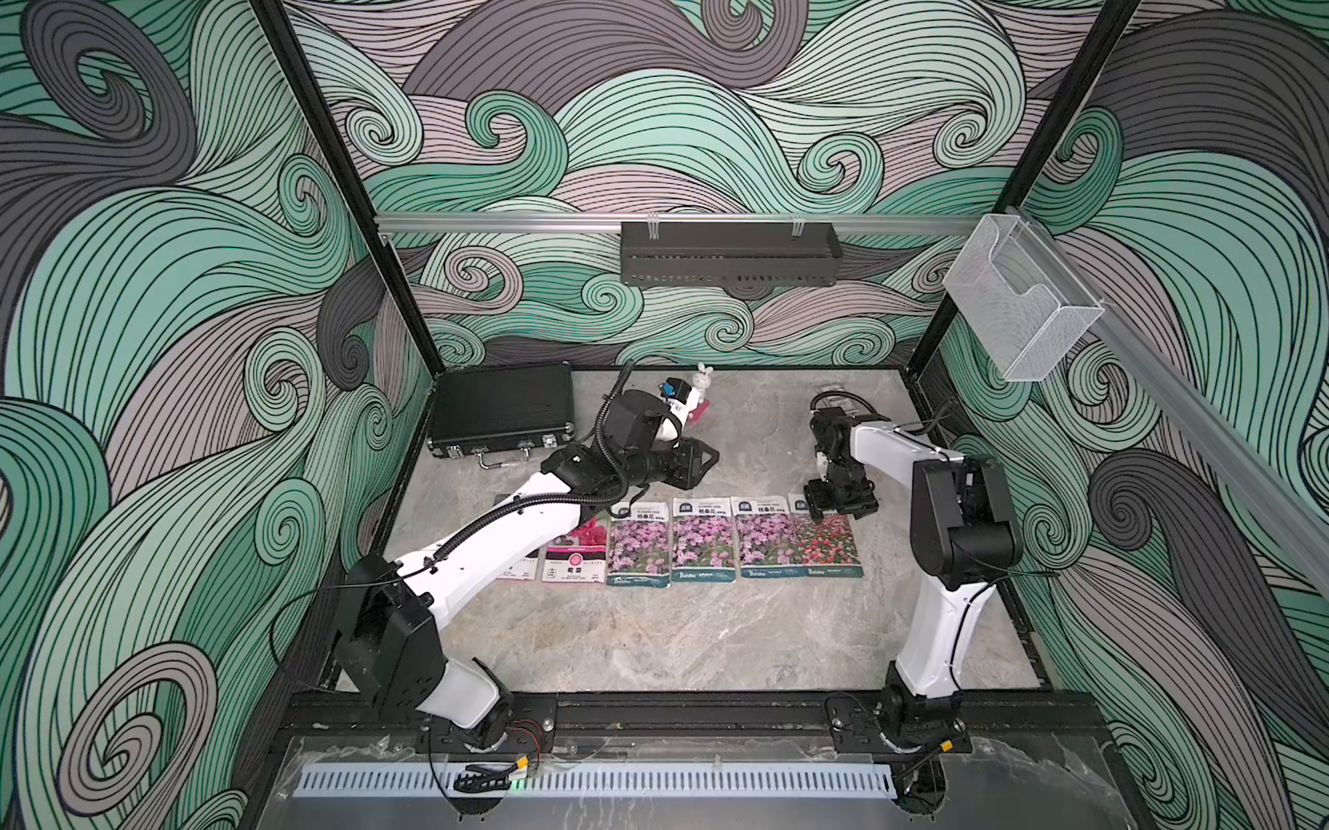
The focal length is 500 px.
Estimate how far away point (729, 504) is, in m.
0.99
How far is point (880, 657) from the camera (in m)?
0.81
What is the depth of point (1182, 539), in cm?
65.4
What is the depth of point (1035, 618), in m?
0.90
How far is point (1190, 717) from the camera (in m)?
0.65
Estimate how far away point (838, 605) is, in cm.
87.1
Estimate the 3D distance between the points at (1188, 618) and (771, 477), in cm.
60.5
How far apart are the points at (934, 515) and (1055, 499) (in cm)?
49.7
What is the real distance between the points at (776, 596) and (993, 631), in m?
0.36
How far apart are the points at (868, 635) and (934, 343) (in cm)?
71.1
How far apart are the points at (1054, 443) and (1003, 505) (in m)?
0.44
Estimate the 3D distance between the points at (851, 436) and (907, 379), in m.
0.62
